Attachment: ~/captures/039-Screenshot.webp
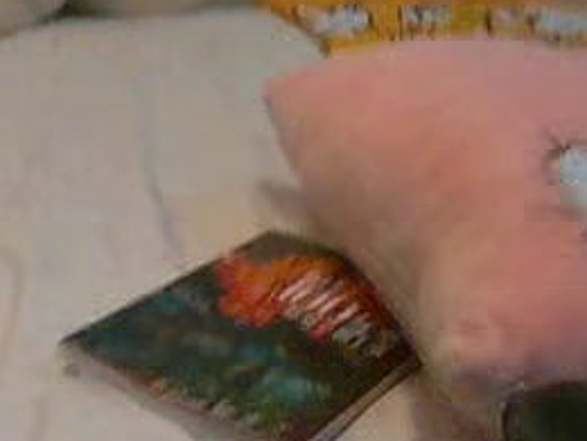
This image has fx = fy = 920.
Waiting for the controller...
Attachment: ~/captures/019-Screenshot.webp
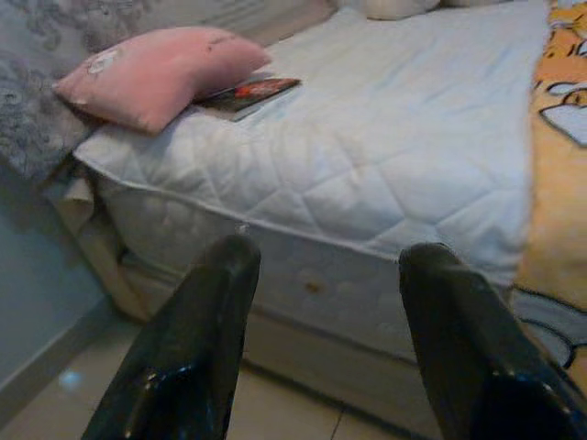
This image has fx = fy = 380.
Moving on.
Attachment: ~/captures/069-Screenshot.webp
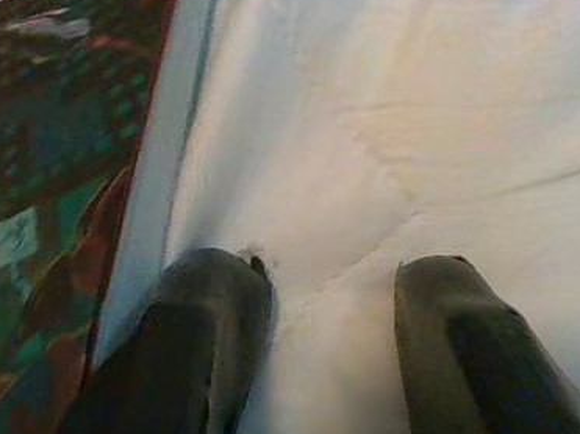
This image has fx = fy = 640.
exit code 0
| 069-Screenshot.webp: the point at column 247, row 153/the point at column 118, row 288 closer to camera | the point at column 118, row 288 |
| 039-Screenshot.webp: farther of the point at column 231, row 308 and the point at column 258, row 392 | the point at column 231, row 308 |
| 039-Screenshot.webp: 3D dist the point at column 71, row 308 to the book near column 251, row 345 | 12 cm |
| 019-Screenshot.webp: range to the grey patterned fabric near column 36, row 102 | 73 cm |
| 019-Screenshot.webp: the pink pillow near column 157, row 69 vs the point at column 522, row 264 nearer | the point at column 522, row 264 |
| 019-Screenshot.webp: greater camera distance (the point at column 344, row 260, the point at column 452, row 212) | the point at column 344, row 260 |
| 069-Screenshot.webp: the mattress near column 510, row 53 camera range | 12 cm |
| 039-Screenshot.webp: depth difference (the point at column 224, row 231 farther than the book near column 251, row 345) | 16 cm |
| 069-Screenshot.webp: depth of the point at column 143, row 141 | 10 cm |
